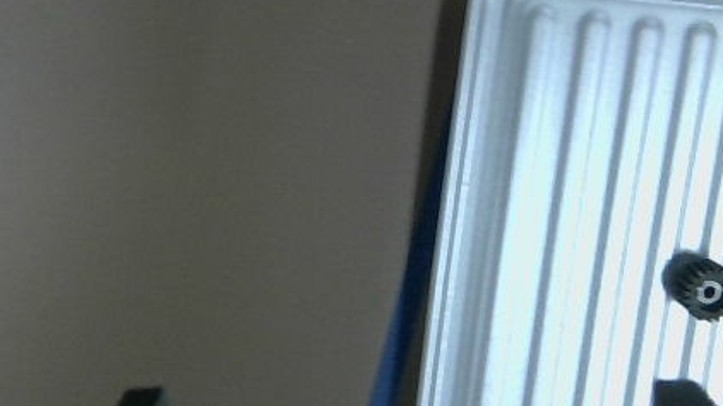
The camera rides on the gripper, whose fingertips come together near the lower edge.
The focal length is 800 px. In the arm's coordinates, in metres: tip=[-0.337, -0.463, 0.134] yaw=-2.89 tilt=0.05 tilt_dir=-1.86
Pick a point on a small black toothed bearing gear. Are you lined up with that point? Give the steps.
Small black toothed bearing gear: at (694, 278)
Going straight down, the gripper lands at: (368, 240)
Offset right in the picture ≈ 0.122 m
Offset up in the picture ≈ -0.016 m
Picture right, in the arm's axes = (cos(yaw), sin(yaw)) = (cos(-2.89), sin(-2.89)) = (-0.969, -0.249)
Picture up, in the arm's axes = (-sin(yaw), cos(yaw)) = (0.249, -0.969)
Move = offset right * picture right + offset up * picture up = 0.122 * (-0.969, -0.249) + (-0.016) * (0.249, -0.969) = (-0.122, -0.015) m
Goal = tip + move = (-0.337, -0.463) + (-0.122, -0.015) = (-0.459, -0.478) m
Distance to move = sqrt((-0.122)^2 + (-0.015)^2) = 0.123 m
Lined up (within 0.02 m)? 0.123 >= 0.02, so no
